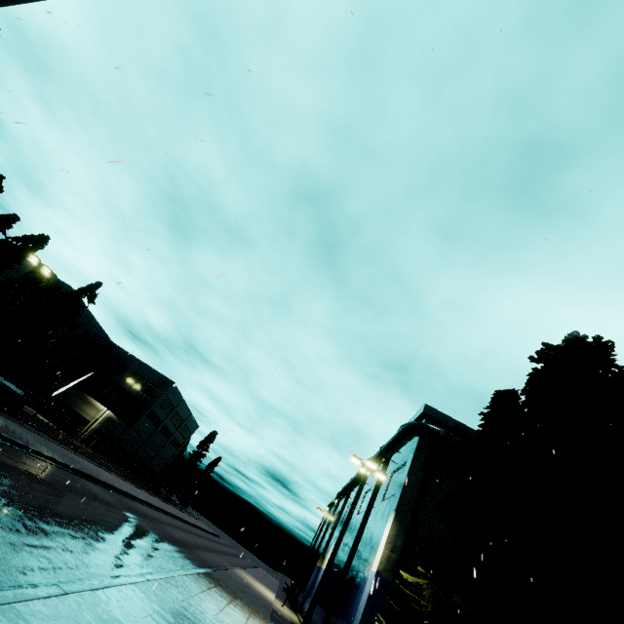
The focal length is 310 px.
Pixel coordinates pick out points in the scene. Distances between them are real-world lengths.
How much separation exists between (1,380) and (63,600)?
74.8ft

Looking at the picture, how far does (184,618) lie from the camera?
10.3 m

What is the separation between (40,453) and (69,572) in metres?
14.7

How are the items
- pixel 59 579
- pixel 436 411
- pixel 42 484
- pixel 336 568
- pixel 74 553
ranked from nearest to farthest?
pixel 59 579 → pixel 74 553 → pixel 42 484 → pixel 436 411 → pixel 336 568

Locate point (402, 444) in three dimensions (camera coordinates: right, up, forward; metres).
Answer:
(6.99, -10.24, 24.19)

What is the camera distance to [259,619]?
1850cm

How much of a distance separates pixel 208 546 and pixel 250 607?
80.0ft

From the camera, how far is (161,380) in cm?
5797

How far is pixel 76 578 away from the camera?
336 inches

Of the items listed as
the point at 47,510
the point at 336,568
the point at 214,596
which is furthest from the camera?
the point at 336,568

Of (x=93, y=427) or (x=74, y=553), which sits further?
(x=93, y=427)

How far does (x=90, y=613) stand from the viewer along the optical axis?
6.76 metres

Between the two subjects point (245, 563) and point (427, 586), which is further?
point (245, 563)

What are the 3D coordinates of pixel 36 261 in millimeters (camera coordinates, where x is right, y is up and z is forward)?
(-25022, 4562, 28344)

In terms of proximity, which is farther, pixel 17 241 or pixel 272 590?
pixel 272 590

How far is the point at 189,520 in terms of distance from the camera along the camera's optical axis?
54594 millimetres

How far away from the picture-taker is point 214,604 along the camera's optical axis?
580 inches

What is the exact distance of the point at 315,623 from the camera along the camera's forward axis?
27.5 meters

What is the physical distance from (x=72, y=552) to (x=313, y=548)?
60404mm

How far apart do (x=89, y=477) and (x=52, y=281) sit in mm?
35553

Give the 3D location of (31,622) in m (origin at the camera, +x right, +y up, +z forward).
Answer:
(-4.76, -5.27, 5.30)

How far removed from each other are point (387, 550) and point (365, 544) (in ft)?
25.3

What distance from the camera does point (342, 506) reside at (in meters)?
45.0
